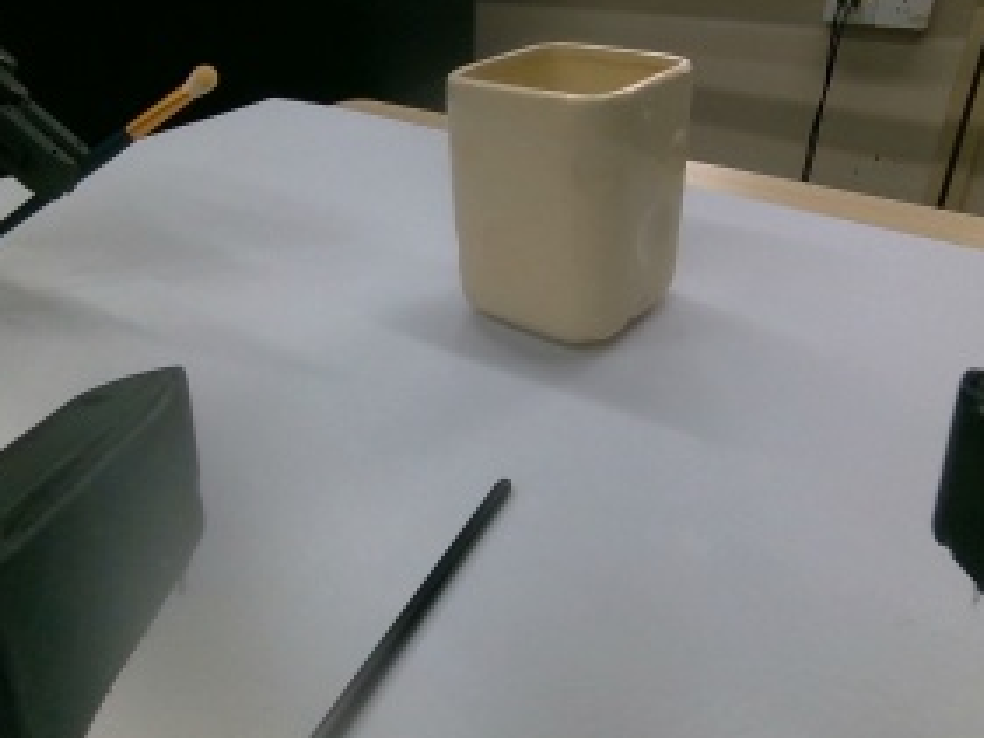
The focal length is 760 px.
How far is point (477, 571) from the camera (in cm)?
23.1
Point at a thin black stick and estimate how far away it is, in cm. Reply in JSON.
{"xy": [400, 627], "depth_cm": 21.3}
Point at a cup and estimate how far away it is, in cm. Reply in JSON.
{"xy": [565, 110], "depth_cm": 27.4}
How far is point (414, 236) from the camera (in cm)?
44.4
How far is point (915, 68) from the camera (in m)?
1.313
